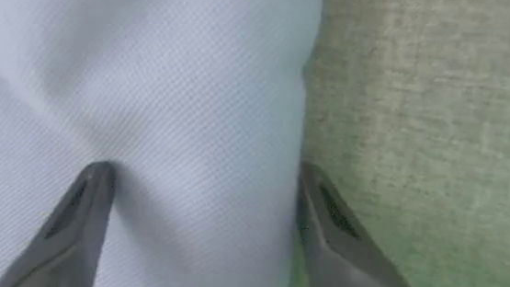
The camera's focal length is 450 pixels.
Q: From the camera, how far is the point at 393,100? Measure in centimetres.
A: 9.5 cm
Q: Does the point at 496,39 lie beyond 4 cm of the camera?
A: Yes
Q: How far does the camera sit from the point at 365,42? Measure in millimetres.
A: 97 mm
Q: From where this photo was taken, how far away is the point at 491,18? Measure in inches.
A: 3.4 in
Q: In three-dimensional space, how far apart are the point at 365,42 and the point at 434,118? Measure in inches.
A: 0.8 in
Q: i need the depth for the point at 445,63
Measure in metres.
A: 0.090 m
